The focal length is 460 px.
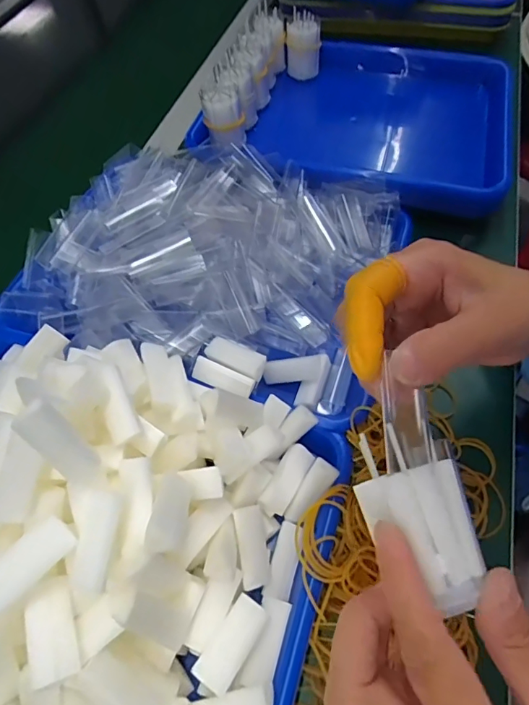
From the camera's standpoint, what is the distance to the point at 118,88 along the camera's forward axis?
1.158 m

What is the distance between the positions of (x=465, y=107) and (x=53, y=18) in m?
2.081

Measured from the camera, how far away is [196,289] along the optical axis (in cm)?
37.0

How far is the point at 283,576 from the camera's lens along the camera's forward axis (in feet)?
0.972

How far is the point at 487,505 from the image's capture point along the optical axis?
1.046ft

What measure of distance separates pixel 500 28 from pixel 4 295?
0.754m

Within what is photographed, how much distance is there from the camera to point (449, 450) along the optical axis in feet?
1.113

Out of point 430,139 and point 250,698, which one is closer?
point 250,698

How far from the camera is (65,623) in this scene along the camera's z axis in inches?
9.46

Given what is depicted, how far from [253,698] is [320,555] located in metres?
0.079

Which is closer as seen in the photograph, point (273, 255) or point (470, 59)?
point (273, 255)

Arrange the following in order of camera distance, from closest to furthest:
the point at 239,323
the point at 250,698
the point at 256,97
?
the point at 250,698, the point at 239,323, the point at 256,97

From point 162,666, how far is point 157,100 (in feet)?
3.864

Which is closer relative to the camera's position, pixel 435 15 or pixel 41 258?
pixel 41 258

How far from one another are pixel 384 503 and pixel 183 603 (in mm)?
144

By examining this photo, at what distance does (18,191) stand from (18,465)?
162.2 centimetres

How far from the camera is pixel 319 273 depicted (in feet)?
1.269

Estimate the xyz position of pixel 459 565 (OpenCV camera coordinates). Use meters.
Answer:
(0.077, 0.084, 0.181)

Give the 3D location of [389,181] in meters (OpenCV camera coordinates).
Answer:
(0.121, -0.166, 0.429)

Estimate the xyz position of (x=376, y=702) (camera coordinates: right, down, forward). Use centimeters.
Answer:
(3.8, 11.8, 15.9)

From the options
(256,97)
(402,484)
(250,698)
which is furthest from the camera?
(256,97)

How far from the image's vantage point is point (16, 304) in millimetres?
405

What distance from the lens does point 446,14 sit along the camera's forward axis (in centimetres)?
62.1
